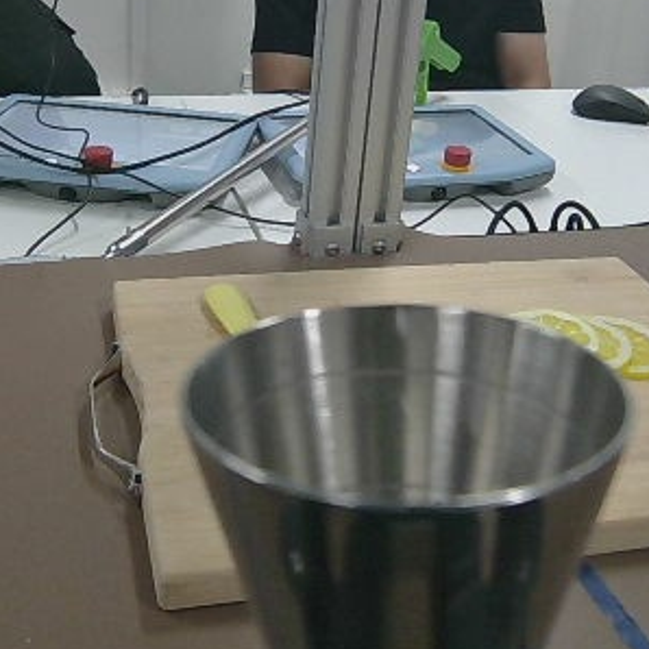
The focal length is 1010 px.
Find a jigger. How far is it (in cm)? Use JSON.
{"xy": [408, 462], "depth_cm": 13.4}
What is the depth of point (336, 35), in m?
0.607
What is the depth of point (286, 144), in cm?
104.4
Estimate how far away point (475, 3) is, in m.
1.599
